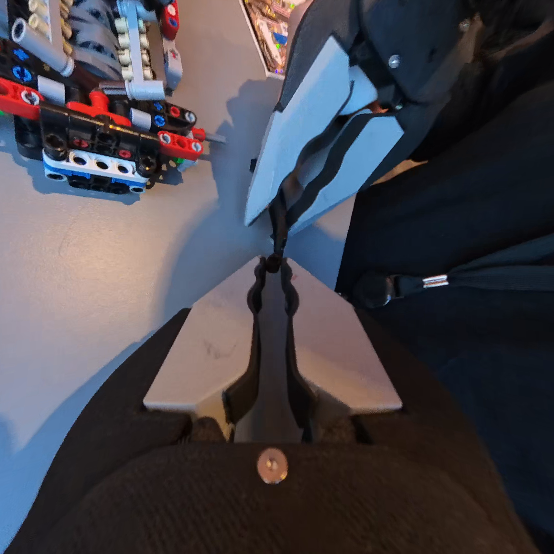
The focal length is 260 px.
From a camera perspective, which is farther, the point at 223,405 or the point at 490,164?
the point at 490,164

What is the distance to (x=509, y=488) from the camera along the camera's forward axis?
0.16 metres

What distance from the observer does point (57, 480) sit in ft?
0.16

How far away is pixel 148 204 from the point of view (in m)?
0.14

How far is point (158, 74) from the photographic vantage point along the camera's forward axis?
150 millimetres

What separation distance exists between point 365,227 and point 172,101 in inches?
7.61

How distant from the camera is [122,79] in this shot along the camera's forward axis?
0.12m

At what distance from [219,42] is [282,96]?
0.12 metres

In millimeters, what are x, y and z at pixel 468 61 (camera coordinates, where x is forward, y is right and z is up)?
(148, 105, 118)

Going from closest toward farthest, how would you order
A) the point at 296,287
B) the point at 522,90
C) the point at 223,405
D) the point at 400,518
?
the point at 400,518, the point at 223,405, the point at 296,287, the point at 522,90

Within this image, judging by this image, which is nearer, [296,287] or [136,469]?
[136,469]

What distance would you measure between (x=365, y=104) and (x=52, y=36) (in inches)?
5.93

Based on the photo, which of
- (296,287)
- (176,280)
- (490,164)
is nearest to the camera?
(296,287)

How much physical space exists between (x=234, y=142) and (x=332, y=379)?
18.3 cm

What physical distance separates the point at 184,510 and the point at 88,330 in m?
0.10

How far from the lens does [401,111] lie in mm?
153

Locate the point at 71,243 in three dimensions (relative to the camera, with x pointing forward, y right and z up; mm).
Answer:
(120, -95, 15)

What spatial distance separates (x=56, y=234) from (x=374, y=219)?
248mm

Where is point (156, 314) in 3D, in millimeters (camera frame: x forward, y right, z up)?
(138, -64, -20)

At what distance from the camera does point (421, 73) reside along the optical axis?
143 millimetres

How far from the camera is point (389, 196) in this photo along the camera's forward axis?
269 mm

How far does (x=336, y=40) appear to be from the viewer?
13.1 centimetres

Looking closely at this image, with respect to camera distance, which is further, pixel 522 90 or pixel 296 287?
pixel 522 90
